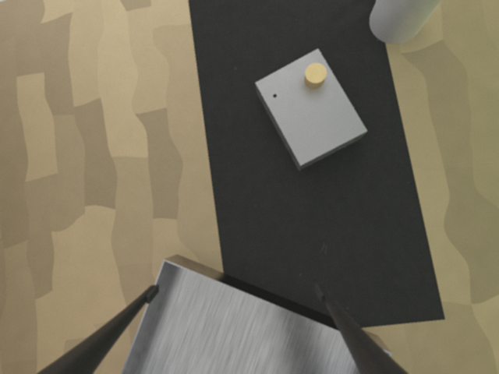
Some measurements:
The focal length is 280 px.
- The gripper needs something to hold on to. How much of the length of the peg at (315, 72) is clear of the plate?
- 1.7 cm
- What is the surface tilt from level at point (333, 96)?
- 0°
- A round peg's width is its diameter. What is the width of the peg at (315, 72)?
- 2.5 cm
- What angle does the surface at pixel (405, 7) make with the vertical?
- 0°
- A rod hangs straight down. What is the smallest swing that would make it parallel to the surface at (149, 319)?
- 0°
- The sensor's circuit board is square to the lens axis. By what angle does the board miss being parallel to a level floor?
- 9°
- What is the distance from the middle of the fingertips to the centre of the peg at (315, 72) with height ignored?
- 22.0 cm
